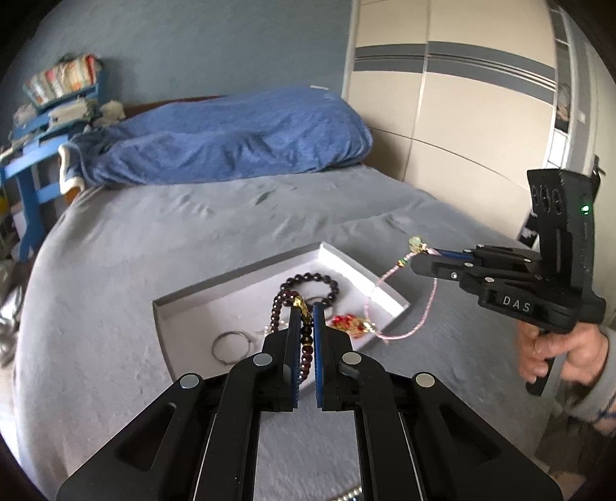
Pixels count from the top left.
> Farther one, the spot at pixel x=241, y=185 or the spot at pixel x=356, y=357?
the spot at pixel x=241, y=185
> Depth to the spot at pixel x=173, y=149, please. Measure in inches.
approximately 29.3 inches
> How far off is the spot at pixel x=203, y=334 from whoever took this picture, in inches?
approximately 10.5 inches
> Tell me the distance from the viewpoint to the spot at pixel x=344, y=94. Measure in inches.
approximately 69.0 inches
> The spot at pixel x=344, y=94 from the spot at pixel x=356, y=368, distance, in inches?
approximately 88.7 inches
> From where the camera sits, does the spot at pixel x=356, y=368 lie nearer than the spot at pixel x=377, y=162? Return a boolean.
true
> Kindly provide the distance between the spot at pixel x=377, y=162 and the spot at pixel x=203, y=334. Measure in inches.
approximately 70.7 inches
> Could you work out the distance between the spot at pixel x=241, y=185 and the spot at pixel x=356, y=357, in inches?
approximately 30.9 inches
